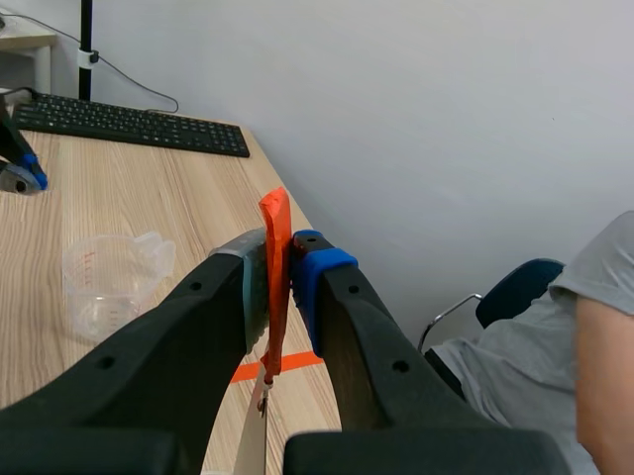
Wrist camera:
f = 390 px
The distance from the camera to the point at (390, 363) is 6.6 centimeters.
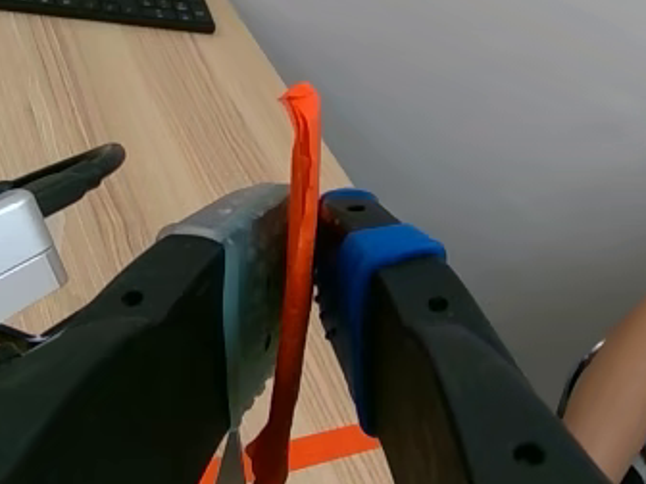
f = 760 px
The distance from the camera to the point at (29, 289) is 17.9 centimeters.
